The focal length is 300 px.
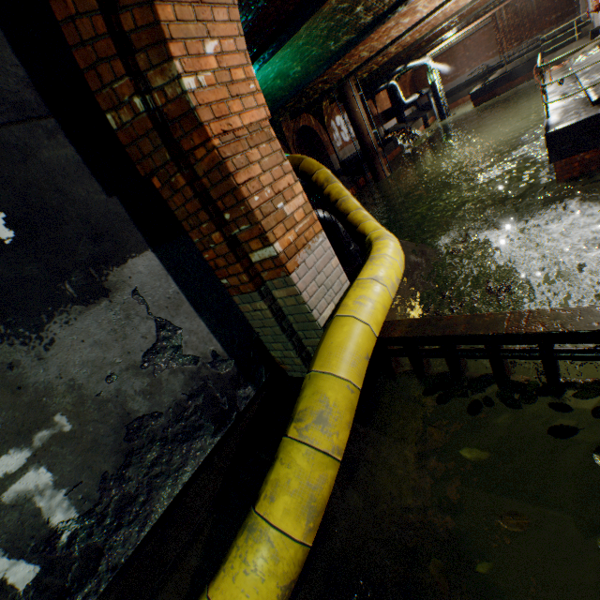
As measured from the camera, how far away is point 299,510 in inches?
68.1

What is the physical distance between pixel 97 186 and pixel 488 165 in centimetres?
3000

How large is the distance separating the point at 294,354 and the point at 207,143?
1812mm

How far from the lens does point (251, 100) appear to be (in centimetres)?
224

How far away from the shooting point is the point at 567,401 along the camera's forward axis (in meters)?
2.14

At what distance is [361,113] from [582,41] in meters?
12.4

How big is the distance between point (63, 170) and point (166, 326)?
1.21 meters

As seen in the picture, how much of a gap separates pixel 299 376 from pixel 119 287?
173cm

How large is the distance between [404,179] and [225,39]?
26.8 metres

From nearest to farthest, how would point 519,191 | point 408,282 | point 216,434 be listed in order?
point 216,434
point 408,282
point 519,191

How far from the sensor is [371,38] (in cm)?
1205

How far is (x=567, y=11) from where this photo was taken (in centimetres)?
2219

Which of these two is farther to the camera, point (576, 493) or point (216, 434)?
point (216, 434)

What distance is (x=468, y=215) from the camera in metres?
18.5

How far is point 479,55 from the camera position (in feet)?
108

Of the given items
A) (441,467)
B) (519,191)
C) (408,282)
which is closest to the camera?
(441,467)

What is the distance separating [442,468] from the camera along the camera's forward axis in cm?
218

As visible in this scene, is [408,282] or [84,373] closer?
[84,373]

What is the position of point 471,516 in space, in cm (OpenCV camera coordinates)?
(107, 135, 187)

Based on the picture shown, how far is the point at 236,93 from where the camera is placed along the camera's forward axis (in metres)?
2.13

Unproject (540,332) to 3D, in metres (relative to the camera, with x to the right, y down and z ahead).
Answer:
(1.47, 0.20, 1.84)

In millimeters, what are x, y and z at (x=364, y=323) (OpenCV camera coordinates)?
(505, 188, 2361)

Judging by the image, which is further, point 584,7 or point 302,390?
point 584,7
